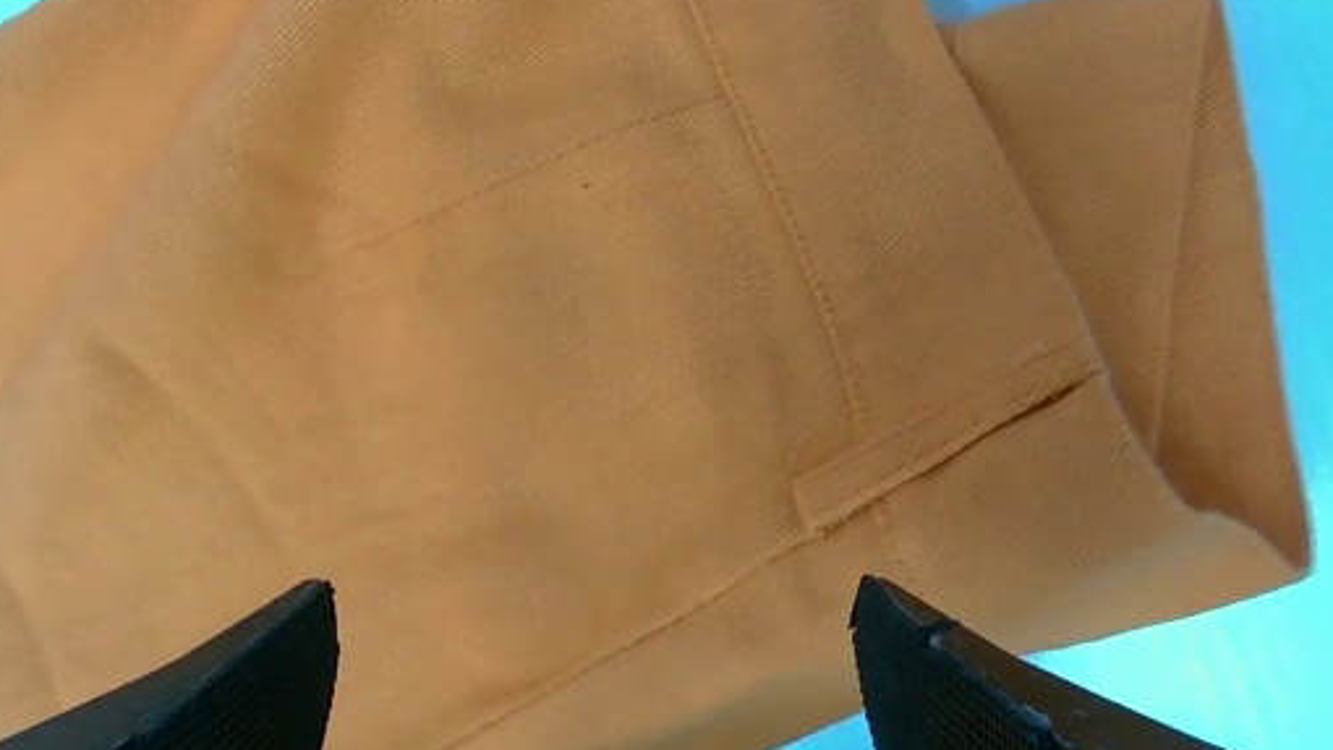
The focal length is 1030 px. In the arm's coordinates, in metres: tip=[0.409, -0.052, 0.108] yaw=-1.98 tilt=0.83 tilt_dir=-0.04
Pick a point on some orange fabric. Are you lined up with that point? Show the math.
Orange fabric: pixel (518, 239)
Going straight down, the gripper lands at: (719, 527)
Offset right in the image ≈ -0.047 m
Offset up in the image ≈ 0.063 m
Image right, in the arm's axes = (cos(yaw), sin(yaw)) = (cos(-1.98), sin(-1.98)) = (-0.398, -0.917)
Image up, in the arm's axes = (-sin(yaw), cos(yaw)) = (0.917, -0.398)
Move = offset right × image right + offset up × image up = -0.047 × (-0.398, -0.917) + 0.063 × (0.917, -0.398) = (0.076, 0.018) m
Target = tip + move = (0.409, -0.052) + (0.076, 0.018) = (0.485, -0.034) m
Length of the move = √(0.076² + 0.018²) = 0.078 m
Lined up (within 0.02 m)? 0.078 ≥ 0.02, so no
